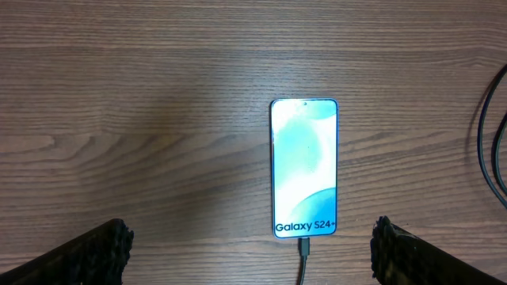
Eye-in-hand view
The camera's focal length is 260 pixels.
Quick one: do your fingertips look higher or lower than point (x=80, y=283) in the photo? higher
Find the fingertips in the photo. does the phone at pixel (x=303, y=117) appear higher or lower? higher
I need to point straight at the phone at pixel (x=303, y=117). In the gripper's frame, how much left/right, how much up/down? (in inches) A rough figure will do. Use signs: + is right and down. (2, 1)
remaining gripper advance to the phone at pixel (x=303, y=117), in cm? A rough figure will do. 20
